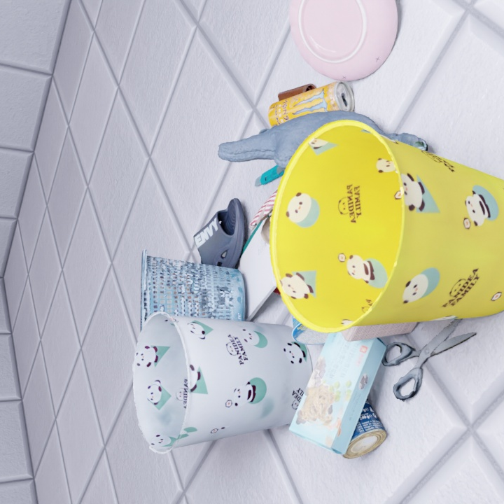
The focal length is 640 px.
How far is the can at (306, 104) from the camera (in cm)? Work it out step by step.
Edge pixels: (268, 111), (354, 94)
Physical size ≈ 14.8 cm
Size in pixels = √((354 − 268)² + (111 − 94)²) = 88 px
Distance from the camera = focal length × physical size ÷ size in pixels = 640 × 14.8 ÷ 88 = 107.6 cm
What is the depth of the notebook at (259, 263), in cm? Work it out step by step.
Edge pixels: (268, 219), (247, 320)
Physical size ≈ 19.6 cm
Size in pixels = √((268 − 247)² + (320 − 219)²) = 103 px
Distance from the camera = focal length × physical size ÷ size in pixels = 640 × 19.6 ÷ 103 = 121.8 cm
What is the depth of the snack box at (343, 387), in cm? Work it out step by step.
Edge pixels: (376, 338), (330, 451)
Physical size ≈ 17.7 cm
Size in pixels = √((376 − 330)² + (451 − 338)²) = 122 px
Distance from the camera = focal length × physical size ÷ size in pixels = 640 × 17.7 ÷ 122 = 92.9 cm
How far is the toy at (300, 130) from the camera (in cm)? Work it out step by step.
Edge pixels: (218, 156), (410, 133)
Physical size ≈ 30.4 cm
Size in pixels = √((410 − 218)² + (156 − 133)²) = 193 px
Distance from the camera = focal length × physical size ÷ size in pixels = 640 × 30.4 ÷ 193 = 100.8 cm
